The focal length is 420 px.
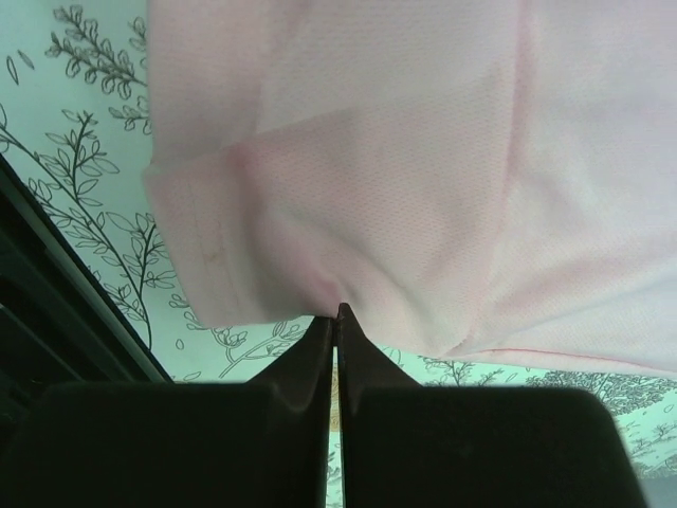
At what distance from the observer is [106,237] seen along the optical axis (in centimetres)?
12.7

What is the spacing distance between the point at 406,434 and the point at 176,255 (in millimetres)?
116

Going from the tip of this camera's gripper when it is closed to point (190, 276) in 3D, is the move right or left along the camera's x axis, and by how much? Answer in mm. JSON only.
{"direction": "left", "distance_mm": 48}

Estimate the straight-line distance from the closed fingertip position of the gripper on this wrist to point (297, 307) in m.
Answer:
0.013

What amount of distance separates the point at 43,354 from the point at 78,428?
15.9 centimetres

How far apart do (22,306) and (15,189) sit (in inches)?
1.91

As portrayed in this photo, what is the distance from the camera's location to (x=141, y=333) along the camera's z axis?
0.161m

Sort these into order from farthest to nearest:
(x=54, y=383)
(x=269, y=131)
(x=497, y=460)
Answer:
(x=54, y=383) > (x=269, y=131) > (x=497, y=460)

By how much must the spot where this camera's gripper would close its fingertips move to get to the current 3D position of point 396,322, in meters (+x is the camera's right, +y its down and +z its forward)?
(0.023, 0.005, 0.012)

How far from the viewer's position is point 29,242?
0.414ft

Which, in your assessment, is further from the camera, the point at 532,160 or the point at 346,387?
the point at 532,160

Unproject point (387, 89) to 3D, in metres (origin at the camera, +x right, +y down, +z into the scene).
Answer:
(0.012, -0.042, 0.102)

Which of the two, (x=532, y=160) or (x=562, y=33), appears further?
(x=532, y=160)

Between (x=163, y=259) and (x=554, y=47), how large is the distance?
0.412 feet

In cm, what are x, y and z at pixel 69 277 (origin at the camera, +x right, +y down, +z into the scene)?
(-9.0, 0.6, 13.8)

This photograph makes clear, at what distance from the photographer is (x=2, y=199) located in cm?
11.5

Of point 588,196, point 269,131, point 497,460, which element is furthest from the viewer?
point 588,196

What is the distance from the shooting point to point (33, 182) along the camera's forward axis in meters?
0.112

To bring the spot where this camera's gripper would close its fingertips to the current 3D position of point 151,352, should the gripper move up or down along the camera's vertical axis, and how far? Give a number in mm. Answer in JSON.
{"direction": "down", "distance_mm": 20}

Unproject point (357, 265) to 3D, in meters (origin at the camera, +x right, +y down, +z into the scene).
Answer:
(0.006, 0.002, 0.140)

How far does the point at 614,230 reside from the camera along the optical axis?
139 millimetres

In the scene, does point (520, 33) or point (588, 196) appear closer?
point (520, 33)

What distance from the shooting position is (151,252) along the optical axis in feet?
0.436

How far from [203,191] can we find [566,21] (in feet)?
0.328

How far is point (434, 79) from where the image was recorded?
0.101 meters

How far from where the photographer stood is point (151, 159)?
11.0 cm

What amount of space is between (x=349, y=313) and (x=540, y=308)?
8.1 cm
